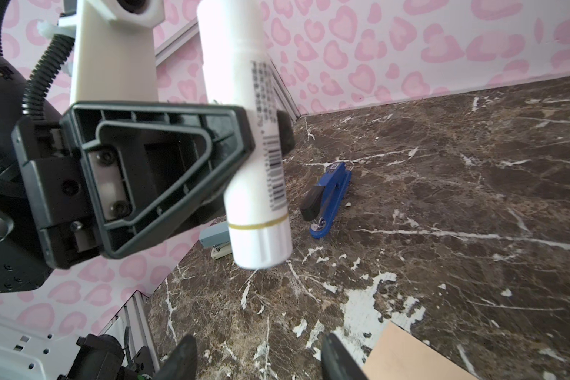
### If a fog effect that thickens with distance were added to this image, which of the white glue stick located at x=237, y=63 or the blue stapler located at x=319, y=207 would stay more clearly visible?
the white glue stick

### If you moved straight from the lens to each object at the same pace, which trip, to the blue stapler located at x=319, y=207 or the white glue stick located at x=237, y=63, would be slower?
the blue stapler

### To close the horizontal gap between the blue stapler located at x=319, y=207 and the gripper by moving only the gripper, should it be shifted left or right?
right

